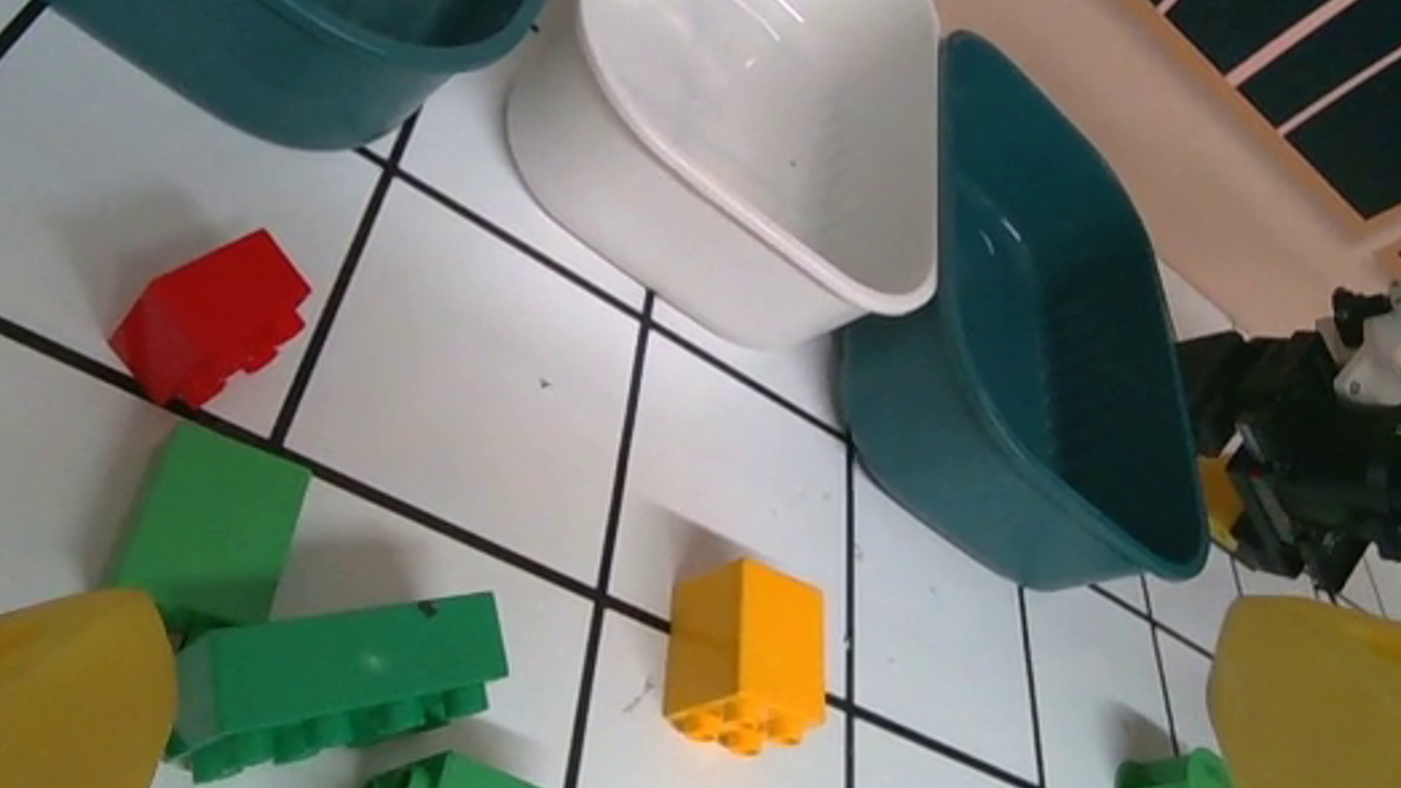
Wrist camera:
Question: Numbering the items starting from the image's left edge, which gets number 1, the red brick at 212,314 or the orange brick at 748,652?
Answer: the red brick

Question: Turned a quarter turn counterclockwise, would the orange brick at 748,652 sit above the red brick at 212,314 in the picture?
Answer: yes

